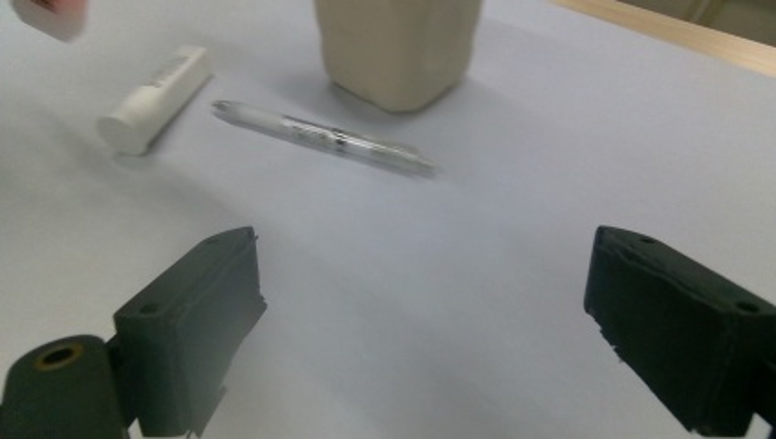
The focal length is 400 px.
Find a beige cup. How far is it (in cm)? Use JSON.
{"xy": [398, 41], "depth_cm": 20.6}
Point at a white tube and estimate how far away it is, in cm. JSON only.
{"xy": [130, 127], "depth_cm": 21.3}
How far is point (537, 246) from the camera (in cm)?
19.1
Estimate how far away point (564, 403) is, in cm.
14.8
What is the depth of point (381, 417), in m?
0.145
